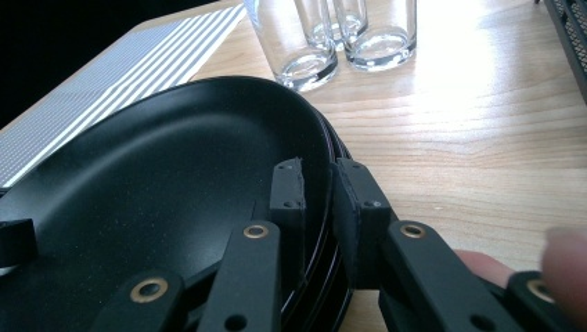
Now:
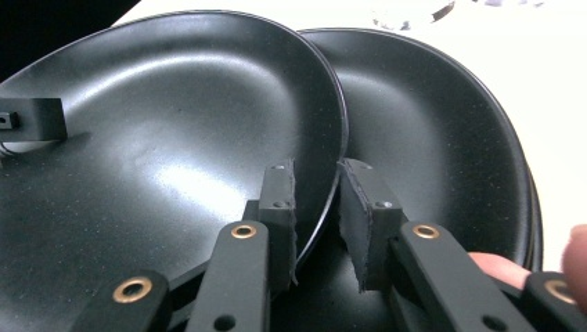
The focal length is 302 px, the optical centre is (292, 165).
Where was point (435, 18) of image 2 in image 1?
[319, 77]
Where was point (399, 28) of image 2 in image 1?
[294, 84]
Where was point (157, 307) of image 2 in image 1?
on the gripper
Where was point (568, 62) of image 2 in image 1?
[410, 108]
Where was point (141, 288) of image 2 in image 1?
on the gripper
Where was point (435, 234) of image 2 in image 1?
on the gripper
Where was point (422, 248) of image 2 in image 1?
on the gripper
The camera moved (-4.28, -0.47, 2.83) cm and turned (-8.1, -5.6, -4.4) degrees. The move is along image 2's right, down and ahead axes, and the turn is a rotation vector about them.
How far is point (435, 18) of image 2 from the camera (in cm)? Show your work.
In image 1: (319, 77)
Lens distortion: small
Without the rotation = (319, 77) rotated by (8.1, 5.6, 4.4) degrees = (360, 30)
Shift in x = 360 - 435 = -75 px
Pixels from centre = 360 - 292 = 68 px
Depth = (focal length * move right - pixels from centre * move ahead) / shift = (302 * (-4.28) - 68 * 2.83) / (-75) = (-1292.56 - 192.44) / (-75) = -1485 / (-75) = 19.8 cm
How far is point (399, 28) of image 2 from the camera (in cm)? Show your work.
In image 1: (294, 84)
Lens distortion: small
Without the rotation = (294, 84) rotated by (8.1, 5.6, 4.4) degrees = (333, 37)
Shift in x = 333 - 399 = -66 px
Pixels from centre = 333 - 292 = 41 px
Depth = (focal length * move right - pixels from centre * move ahead) / shift = (302 * (-4.28) - 41 * 2.83) / (-66) = (-1292.56 - 116.03) / (-66) = -1408.59 / (-66) = 21.3 cm
